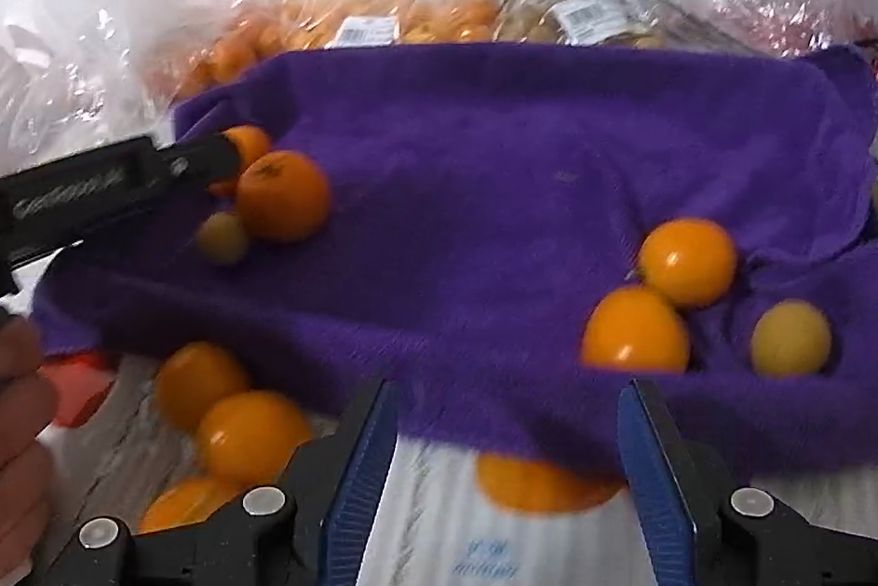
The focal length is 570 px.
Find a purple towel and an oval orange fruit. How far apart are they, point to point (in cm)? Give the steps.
Purple towel: at (498, 181), depth ≈ 26.3 cm
Oval orange fruit: at (633, 333), depth ≈ 15.8 cm
Difference across the image ≈ 6.7 cm
Depth difference = 26.3 - 15.8 = 10.5 cm
Straight-line distance = √(difference across the image² + depth difference²) = √(6.7² + 10.5²) = 12.5 cm
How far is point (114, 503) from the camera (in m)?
0.155
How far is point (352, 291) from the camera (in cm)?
21.9
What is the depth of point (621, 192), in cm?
23.9
